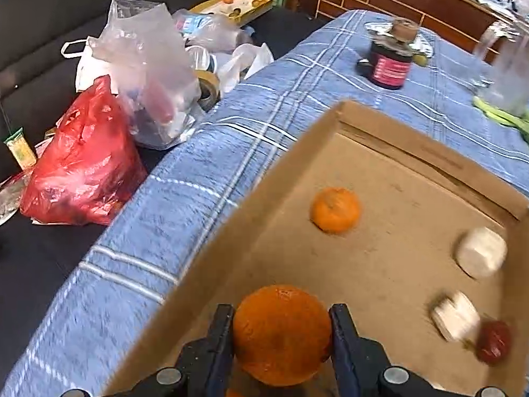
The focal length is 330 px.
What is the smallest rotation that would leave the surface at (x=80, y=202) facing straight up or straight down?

roughly 80°

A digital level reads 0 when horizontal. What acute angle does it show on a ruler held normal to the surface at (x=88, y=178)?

roughly 34°

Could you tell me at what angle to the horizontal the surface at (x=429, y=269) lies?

roughly 2°

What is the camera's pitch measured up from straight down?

roughly 39°

